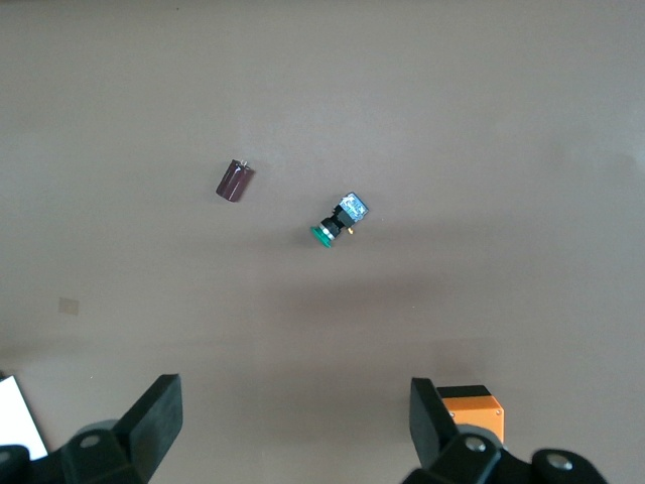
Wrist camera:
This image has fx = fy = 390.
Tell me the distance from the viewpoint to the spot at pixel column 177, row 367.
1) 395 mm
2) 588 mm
2
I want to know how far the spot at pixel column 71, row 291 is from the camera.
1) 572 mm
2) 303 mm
1
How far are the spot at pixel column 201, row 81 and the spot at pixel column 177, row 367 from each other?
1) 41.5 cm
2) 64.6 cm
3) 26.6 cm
1
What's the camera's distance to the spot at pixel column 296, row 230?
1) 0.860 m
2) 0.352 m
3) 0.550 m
3
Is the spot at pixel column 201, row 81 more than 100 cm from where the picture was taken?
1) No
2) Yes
1
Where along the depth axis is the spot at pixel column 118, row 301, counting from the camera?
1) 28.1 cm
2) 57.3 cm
2
